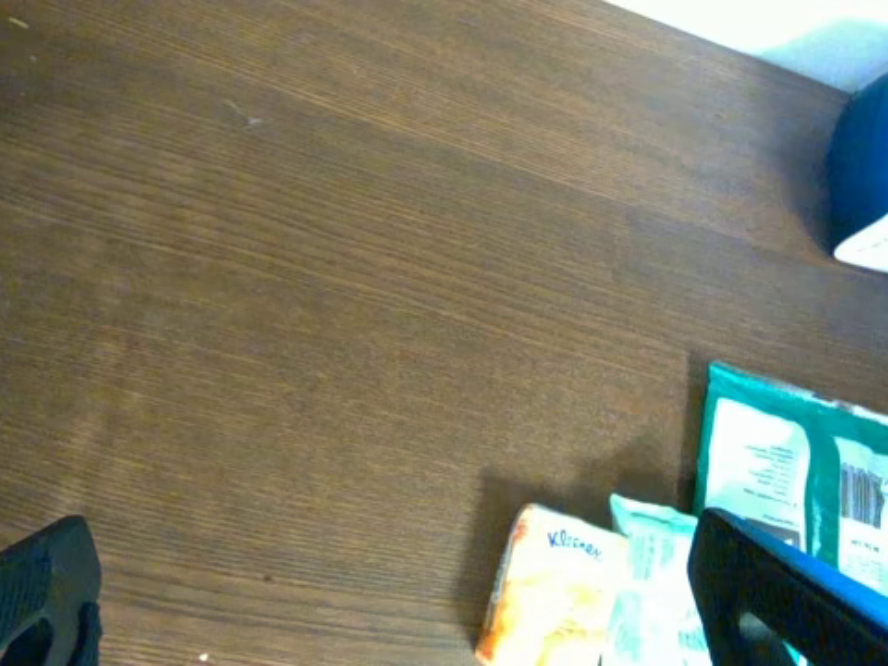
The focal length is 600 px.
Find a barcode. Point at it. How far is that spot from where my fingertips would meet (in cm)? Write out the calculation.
Where the fingertips would meet: pixel (391, 547), depth ≈ 9.5 cm
Barcode: pixel (863, 498), depth ≈ 34.3 cm
Ahead = object depth - fingertip depth = 34.3 - 9.5 = 24.8 cm
Right of the fingertips ≈ 27.0 cm
Down from the fingertips ≈ 6.1 cm
Straight-line distance = √(ahead² + right² + down²) = √(24.8² + 27.0² + 6.1²) = 37.2 cm
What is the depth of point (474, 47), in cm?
37.3
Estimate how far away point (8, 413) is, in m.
0.267
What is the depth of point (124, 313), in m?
0.289
